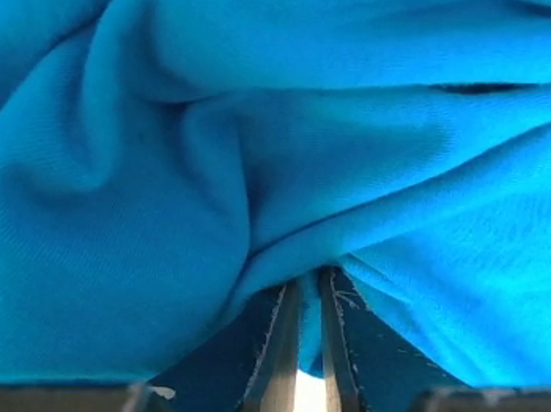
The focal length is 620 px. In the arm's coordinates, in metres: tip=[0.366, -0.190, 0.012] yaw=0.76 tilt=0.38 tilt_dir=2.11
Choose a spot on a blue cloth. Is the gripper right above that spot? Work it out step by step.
Blue cloth: pixel (147, 69)
Where the gripper would land: (307, 277)
Offset right in the picture ~ -0.030 m
Offset up in the picture ~ 0.054 m
Picture right, in the arm's axes = (cos(yaw), sin(yaw)) = (cos(0.76), sin(0.76)) = (0.725, 0.689)
Picture up, in the arm's axes = (-sin(yaw), cos(yaw)) = (-0.689, 0.725)
Move = offset right * picture right + offset up * picture up = -0.030 * (0.725, 0.689) + 0.054 * (-0.689, 0.725) = (-0.059, 0.018) m
Goal = tip + move = (0.366, -0.190) + (-0.059, 0.018) = (0.307, -0.172) m
Length of the move = sqrt((-0.059)**2 + 0.018**2) = 0.062 m
Lined up (within 0.02 m)? 0.062 >= 0.02, so no
